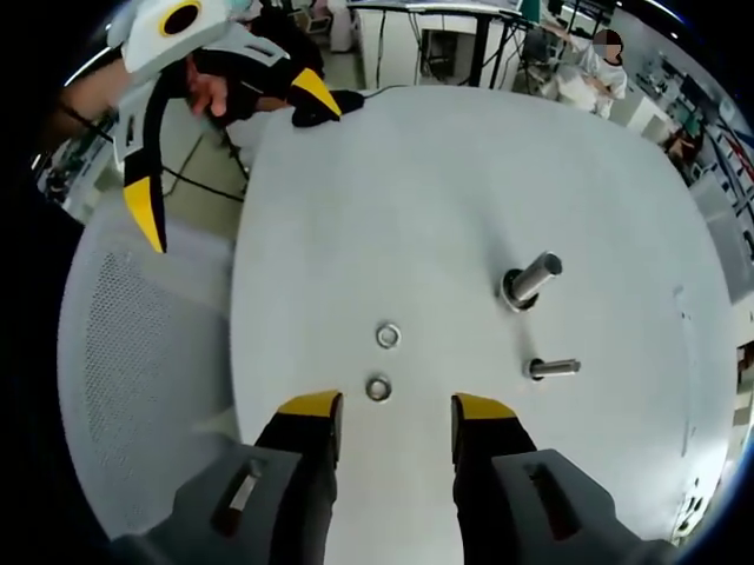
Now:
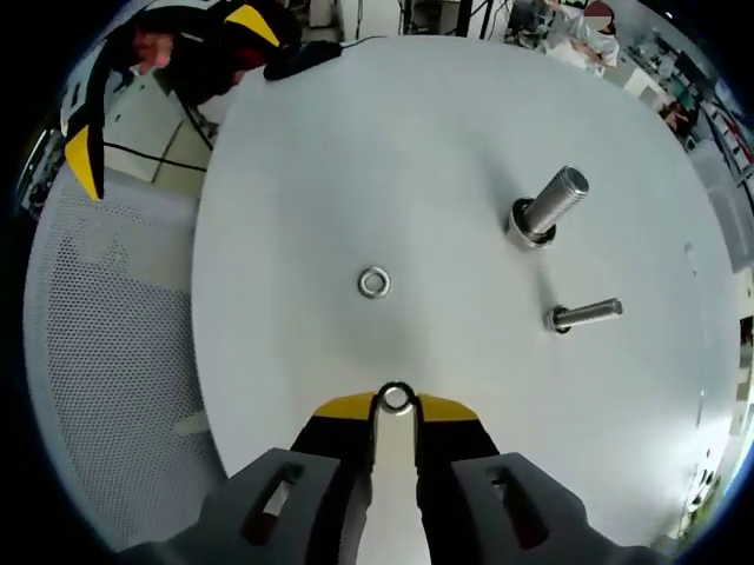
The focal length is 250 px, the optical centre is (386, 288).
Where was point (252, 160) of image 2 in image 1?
[285, 213]
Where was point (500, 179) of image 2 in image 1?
[496, 247]
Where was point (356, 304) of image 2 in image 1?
[373, 352]
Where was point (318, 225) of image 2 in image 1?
[345, 284]
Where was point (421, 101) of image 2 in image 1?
[435, 167]
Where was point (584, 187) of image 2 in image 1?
[558, 271]
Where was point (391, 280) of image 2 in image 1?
[402, 335]
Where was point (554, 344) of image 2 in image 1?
[532, 389]
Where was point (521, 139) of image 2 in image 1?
[521, 205]
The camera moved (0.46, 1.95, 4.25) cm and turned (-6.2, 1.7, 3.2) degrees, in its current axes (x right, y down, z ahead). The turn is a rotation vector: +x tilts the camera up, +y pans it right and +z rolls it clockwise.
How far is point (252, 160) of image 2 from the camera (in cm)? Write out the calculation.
Same point in image 1: (285, 213)
Lens distortion: too large to triangulate
Depth by eye ≈ 18.4 cm
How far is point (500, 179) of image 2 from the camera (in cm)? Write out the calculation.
Same point in image 1: (496, 247)
Lens distortion: too large to triangulate
Depth by eye ≈ 16.8 cm
